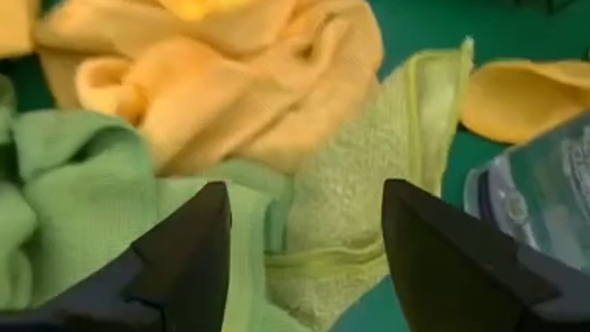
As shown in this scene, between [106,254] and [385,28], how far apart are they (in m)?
0.24

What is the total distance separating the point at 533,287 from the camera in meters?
0.07

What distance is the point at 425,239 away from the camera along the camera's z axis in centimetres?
8.7

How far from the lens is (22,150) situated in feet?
0.69

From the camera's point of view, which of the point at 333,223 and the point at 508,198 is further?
the point at 508,198

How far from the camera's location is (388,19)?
34.8 cm

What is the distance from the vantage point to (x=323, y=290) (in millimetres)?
236

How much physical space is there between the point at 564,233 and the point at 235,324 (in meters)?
0.15

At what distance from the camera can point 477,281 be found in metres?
0.07

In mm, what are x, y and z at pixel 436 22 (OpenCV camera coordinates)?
(99, -101, 357)

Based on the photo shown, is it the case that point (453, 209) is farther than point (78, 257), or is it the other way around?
point (78, 257)

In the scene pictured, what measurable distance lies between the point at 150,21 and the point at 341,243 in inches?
5.41

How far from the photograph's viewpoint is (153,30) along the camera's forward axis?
0.24 metres

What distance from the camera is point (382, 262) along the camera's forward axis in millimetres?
225

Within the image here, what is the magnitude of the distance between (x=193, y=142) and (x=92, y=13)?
8.4cm

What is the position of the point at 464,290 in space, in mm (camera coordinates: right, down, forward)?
(24, 18, 76)

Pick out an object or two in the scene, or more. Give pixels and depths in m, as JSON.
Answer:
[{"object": "yellow towel", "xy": [226, 66], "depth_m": 0.228}]

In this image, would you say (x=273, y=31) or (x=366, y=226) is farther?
(x=273, y=31)
